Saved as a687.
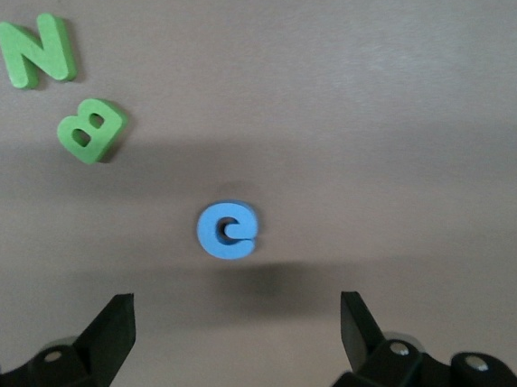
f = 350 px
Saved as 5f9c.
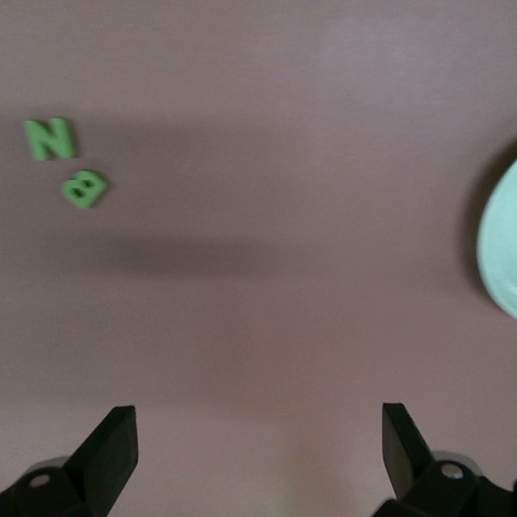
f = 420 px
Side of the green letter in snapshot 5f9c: left.
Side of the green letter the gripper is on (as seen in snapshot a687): right
